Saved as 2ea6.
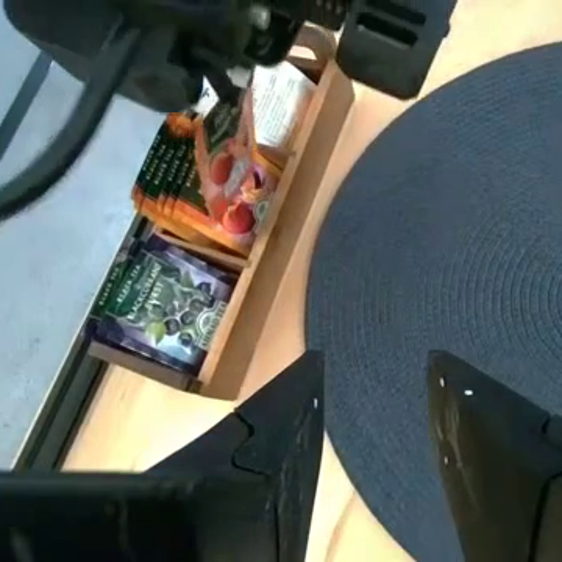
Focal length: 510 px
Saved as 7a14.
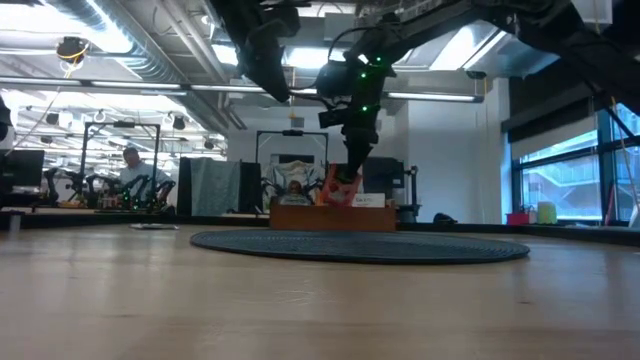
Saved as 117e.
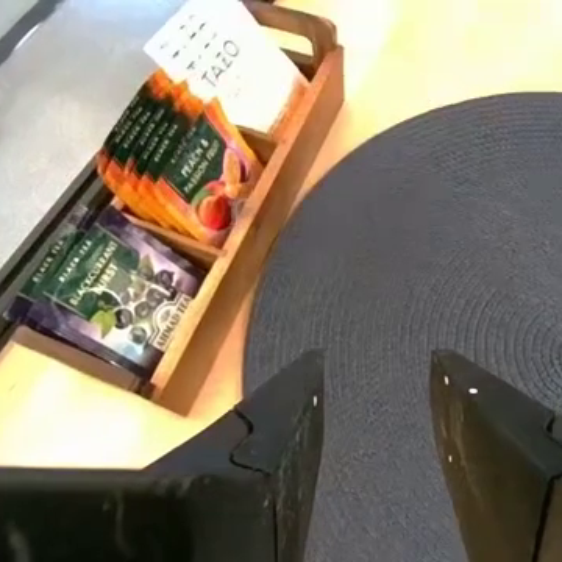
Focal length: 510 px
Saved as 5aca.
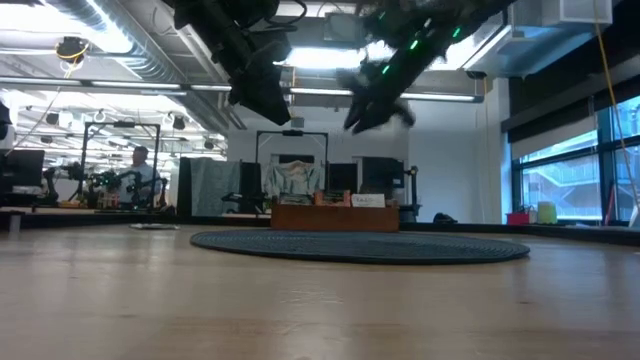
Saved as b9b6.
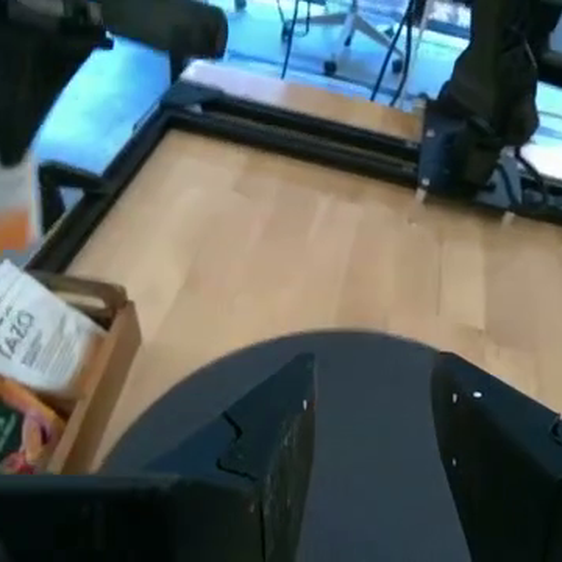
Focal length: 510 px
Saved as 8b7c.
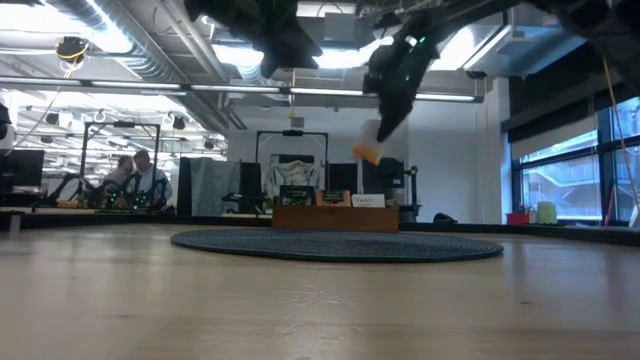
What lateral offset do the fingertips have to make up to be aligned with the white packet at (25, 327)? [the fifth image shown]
Maybe 21.2 cm left.
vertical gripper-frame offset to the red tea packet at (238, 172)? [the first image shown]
1.6 cm up in the wrist view.
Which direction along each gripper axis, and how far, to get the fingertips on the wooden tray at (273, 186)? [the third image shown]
Approximately 4.5 cm left, 0.9 cm up and 20.2 cm forward.
